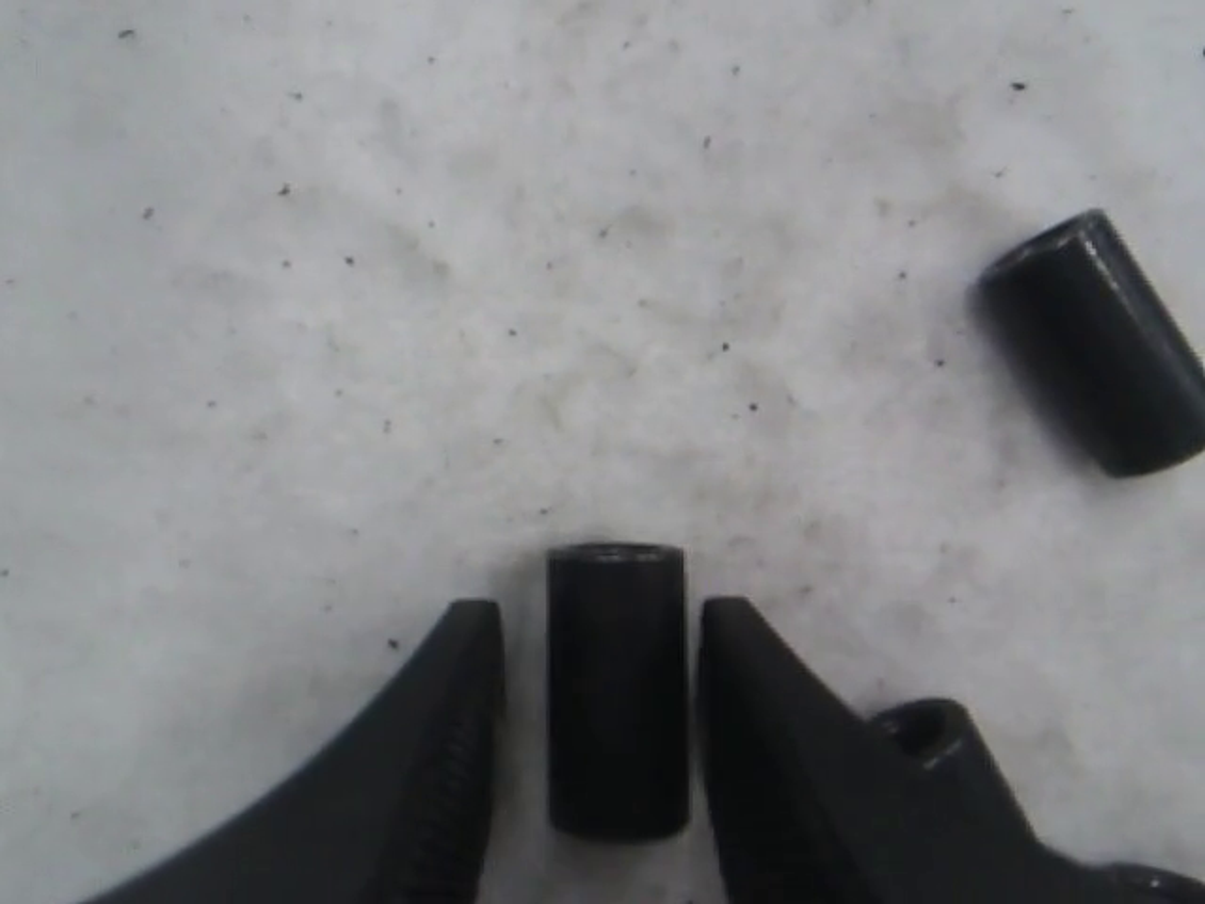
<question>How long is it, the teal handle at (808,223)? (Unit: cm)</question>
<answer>I don't see a teal handle.</answer>
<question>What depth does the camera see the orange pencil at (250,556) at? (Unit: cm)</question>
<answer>I don't see the orange pencil anywhere in the frame.</answer>
